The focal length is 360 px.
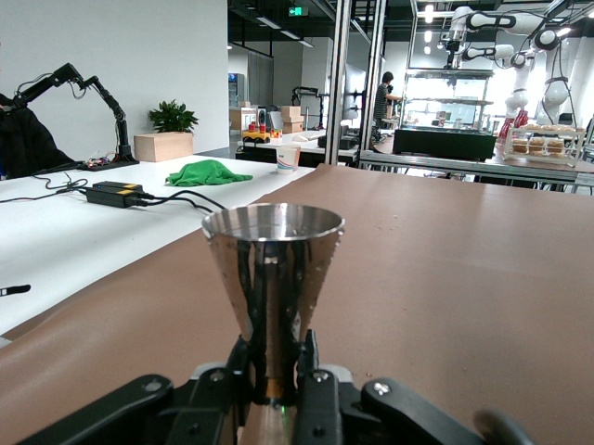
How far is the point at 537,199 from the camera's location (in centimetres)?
102.1

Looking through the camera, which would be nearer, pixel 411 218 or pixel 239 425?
pixel 239 425

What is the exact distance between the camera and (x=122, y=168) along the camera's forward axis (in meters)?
1.18

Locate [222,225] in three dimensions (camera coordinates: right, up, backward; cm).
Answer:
(-2.7, 0.0, -12.4)

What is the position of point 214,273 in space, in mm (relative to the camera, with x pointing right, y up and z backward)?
(-114, -64, -484)

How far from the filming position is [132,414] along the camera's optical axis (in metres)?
0.10

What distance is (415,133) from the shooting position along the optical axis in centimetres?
190.0

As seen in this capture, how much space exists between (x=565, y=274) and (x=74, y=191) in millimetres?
1028

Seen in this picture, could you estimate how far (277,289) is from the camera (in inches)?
4.10

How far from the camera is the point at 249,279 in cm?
10.3

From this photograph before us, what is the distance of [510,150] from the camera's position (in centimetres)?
193.8

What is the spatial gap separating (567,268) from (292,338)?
613 mm

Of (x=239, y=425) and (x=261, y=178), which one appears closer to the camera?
(x=239, y=425)

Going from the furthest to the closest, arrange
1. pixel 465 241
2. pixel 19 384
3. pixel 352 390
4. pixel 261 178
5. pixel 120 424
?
pixel 261 178
pixel 465 241
pixel 19 384
pixel 352 390
pixel 120 424

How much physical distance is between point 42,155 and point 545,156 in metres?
2.37

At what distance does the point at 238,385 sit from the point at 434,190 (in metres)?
1.04

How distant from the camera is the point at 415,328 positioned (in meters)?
0.39

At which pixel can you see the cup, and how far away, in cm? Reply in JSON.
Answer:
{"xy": [273, 277], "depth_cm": 10.2}
